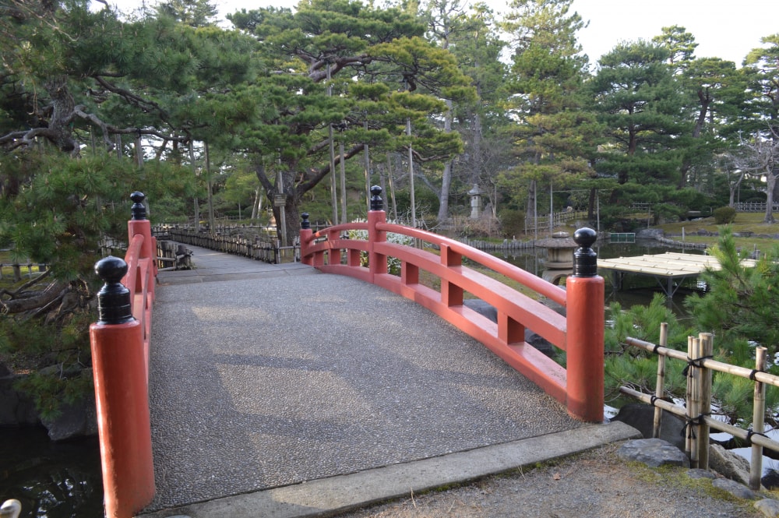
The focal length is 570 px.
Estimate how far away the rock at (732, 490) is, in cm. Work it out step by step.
Opposite edges: (713, 479), (755, 498)
Actual size ≈ 25.1 cm
Size in the image = √((755 − 713)² + (498 − 479)²) = 46 px
Distance from the camera = focal length × actual size ÷ size in the image = 570 × 25.1 ÷ 46 = 311.0 cm
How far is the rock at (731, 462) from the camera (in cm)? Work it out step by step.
Opposite edges: (709, 454), (749, 475)
Actual size ≈ 31.8 cm
Size in the image = √((749 − 709)² + (475 − 454)²) = 45 px
Distance from the camera = focal length × actual size ÷ size in the image = 570 × 31.8 ÷ 45 = 402.8 cm
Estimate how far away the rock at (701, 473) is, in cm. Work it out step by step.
Opposite edges: (686, 473), (716, 474)
Actual size ≈ 17.3 cm
Size in the image = √((716 − 686)² + (474 − 473)²) = 30 px
Distance from the camera = focal length × actual size ÷ size in the image = 570 × 17.3 ÷ 30 = 328.7 cm
